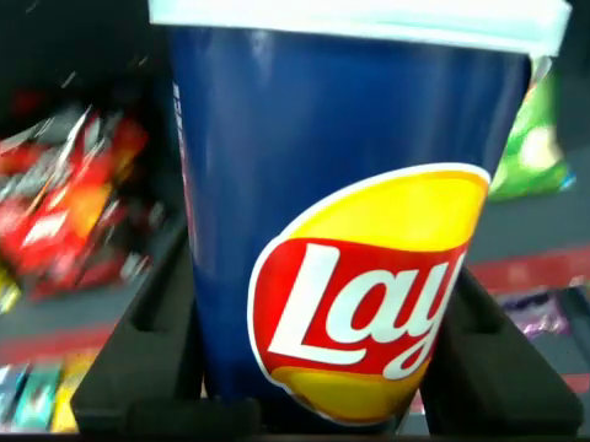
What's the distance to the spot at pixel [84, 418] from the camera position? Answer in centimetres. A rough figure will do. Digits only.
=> 7
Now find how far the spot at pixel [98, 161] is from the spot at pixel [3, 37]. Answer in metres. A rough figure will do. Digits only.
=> 0.22
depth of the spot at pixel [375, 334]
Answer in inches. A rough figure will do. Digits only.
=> 3
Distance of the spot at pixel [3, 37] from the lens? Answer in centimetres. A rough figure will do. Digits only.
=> 49
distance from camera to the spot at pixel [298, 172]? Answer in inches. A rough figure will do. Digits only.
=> 2
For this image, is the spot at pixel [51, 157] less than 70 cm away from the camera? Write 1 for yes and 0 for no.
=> 1
